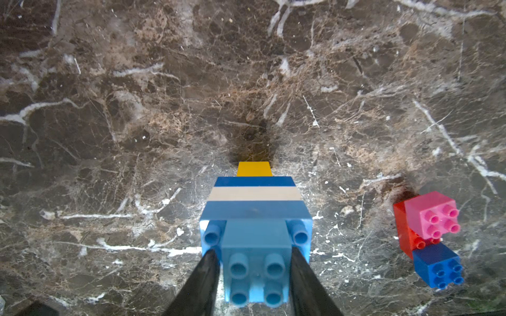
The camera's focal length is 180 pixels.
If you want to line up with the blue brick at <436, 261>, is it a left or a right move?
right
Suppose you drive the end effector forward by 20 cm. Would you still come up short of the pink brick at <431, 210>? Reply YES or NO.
NO
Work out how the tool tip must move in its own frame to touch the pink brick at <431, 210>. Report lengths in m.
0.167 m right / 0.027 m down / 0.066 m forward
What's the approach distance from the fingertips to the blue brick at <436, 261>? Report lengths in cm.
5.8 cm
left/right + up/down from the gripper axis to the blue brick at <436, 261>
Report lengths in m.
0.191 m right / 0.085 m down
